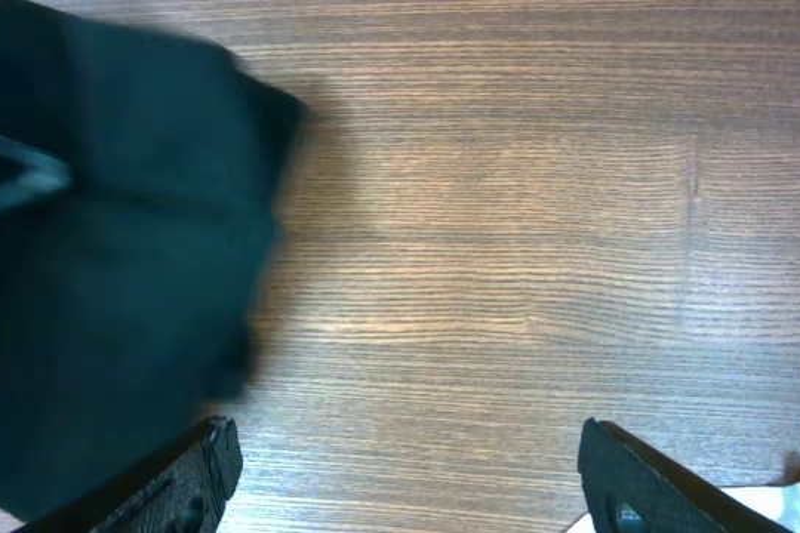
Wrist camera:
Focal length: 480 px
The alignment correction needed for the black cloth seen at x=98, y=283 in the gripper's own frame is 16.4 cm to the left and 4.2 cm down.
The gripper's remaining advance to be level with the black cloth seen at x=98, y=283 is 15.0 cm.
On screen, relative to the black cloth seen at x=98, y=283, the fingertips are lower.
